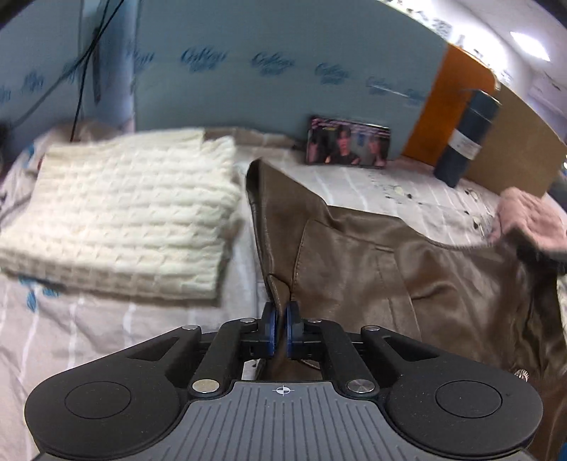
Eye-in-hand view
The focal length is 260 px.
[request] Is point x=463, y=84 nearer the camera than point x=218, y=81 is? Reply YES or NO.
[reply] NO.
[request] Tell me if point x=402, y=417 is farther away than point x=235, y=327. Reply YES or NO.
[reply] NO.
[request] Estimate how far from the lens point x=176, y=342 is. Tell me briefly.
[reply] Somewhere near 3.2 inches.
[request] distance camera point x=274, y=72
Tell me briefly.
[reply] Roughly 11.1 inches.
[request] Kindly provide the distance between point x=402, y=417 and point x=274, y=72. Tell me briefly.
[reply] 13.8 inches or so.
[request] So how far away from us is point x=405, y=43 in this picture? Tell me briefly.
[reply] Looks like 11.2 inches.
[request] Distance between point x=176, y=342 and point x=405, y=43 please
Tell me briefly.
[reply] Estimated: 17.9 inches.
